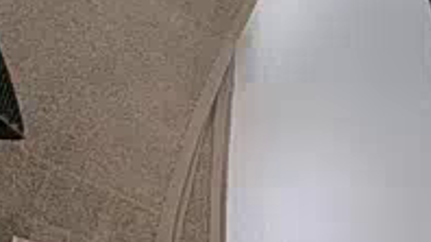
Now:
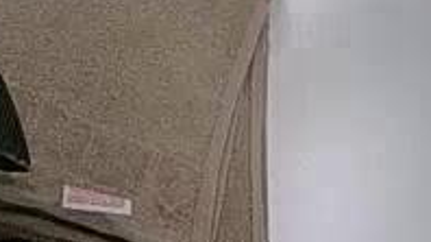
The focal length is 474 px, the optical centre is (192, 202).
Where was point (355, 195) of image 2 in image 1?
[315, 234]
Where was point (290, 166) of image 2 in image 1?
[250, 203]
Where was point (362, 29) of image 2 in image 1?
[328, 67]
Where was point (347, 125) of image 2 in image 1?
[309, 162]
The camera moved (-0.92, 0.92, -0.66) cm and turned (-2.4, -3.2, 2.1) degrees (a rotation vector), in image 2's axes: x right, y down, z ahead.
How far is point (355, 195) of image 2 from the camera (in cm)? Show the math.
In image 1: (315, 234)
Lens distortion: small
With the camera's turn undone = (315, 234) rotated by (2.4, 3.2, -2.1) degrees = (344, 209)
Parallax in y = 209 − 195 = 14 px
Pixels from centre = 209 − 202 = 7 px
Depth = (focal length × move down − pixels from centre × move ahead) ÷ parallax = (474 × 0.92 − 7 × (-0.66)) ÷ 14 = (436.08 − (-4.62)) ÷ 14 = 440.7 ÷ 14 = 31.5 cm
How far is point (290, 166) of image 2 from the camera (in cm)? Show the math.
In image 1: (250, 203)
Lens distortion: small
With the camera's turn undone = (250, 203) rotated by (2.4, 3.2, -2.1) degrees = (277, 180)
Parallax in y = 180 − 166 = 14 px
Pixels from centre = 180 − 202 = -22 px
Depth = (focal length × move down − pixels from centre × move ahead) ÷ parallax = (474 × 0.92 − (-22) × (-0.66)) ÷ 14 = (436.08 − 14.52) ÷ 14 = 421.56 ÷ 14 = 30.1 cm
